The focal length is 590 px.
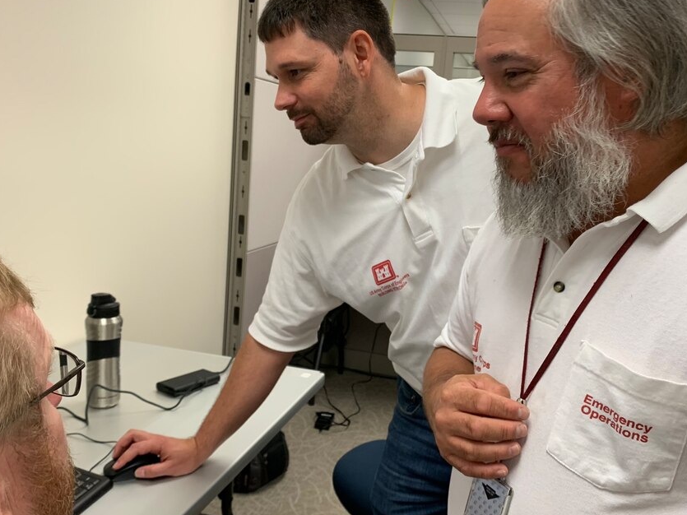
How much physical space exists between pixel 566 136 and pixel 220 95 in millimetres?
1981

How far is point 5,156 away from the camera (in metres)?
1.53

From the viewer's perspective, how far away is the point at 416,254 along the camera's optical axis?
1360 millimetres

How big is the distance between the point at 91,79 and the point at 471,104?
115cm

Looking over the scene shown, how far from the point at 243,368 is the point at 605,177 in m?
0.93

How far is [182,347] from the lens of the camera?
251cm

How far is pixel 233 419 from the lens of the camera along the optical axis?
1.30 m

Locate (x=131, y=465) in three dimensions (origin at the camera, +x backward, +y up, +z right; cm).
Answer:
(-118, -41, -42)

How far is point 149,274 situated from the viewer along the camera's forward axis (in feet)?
7.29

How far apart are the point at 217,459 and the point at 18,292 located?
0.75 m

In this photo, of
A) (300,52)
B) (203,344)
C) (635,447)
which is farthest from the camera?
(203,344)

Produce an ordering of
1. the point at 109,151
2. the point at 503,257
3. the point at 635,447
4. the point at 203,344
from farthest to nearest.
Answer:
the point at 203,344 → the point at 109,151 → the point at 503,257 → the point at 635,447

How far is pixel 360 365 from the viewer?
4043mm

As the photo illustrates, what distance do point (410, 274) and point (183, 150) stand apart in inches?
52.4

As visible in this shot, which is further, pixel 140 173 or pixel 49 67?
pixel 140 173

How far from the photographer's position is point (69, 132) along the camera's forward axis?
1734 mm

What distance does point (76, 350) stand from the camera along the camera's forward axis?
5.80ft

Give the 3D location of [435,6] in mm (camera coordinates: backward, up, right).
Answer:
(-6381, 2731, 1001)

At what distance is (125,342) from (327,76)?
3.78 ft

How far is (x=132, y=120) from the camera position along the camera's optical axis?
79.2 inches

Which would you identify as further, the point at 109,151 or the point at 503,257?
the point at 109,151

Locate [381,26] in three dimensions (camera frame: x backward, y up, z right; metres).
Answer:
(-1.51, 0.59, 0.10)

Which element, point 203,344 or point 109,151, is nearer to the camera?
point 109,151
